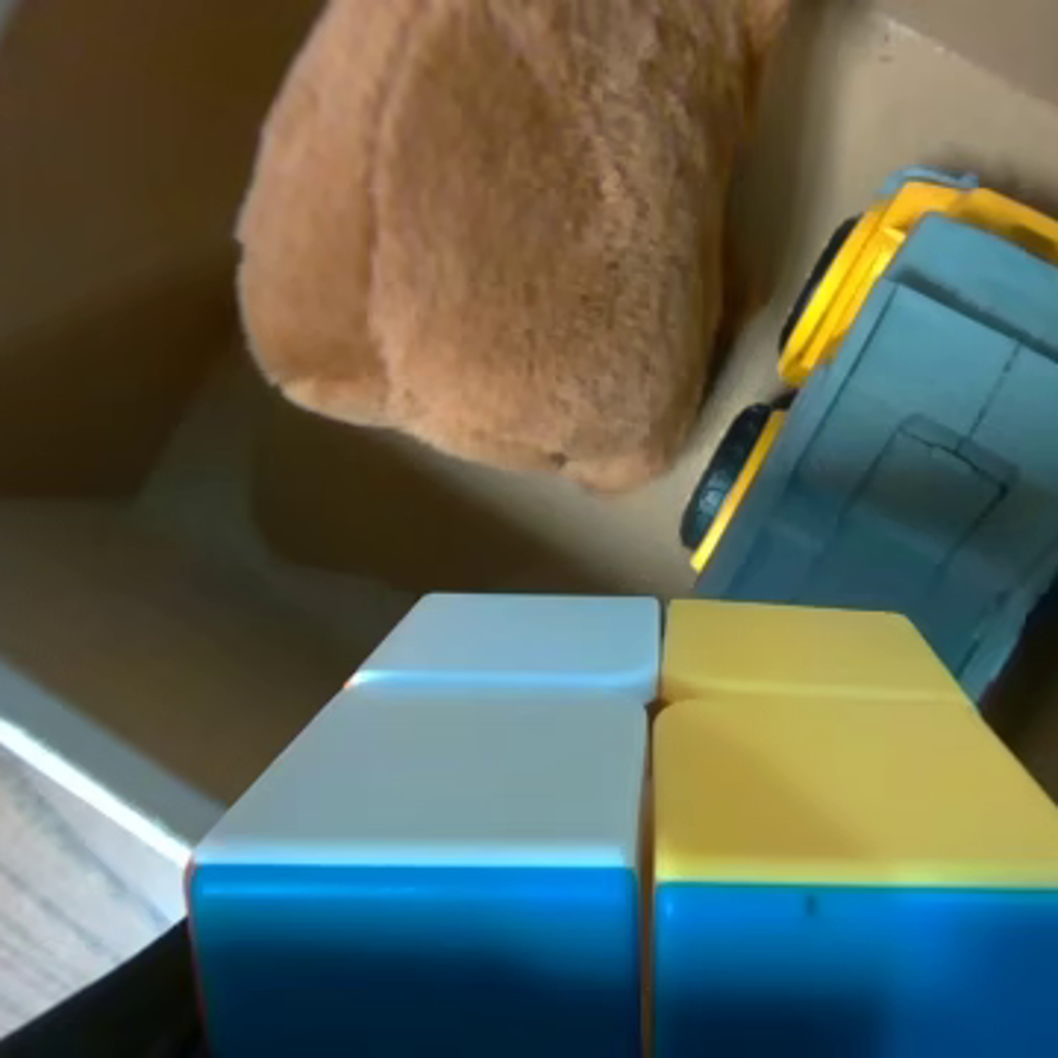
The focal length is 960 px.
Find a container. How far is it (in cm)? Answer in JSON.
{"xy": [116, 548], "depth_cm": 19.7}
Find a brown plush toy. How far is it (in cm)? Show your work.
Pixel: (483, 277)
Endpoints: (259, 154), (722, 251)
Size in the image = √((722 − 259)² + (251 − 154)²) = 473 px
Actual size ≈ 7.0 cm
Depth = focal length × actual size ÷ size in the image = 960 × 7.0 ÷ 473 = 14.2 cm
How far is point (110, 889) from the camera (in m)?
0.229
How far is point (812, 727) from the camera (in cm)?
7.2
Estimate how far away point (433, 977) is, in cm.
5.5
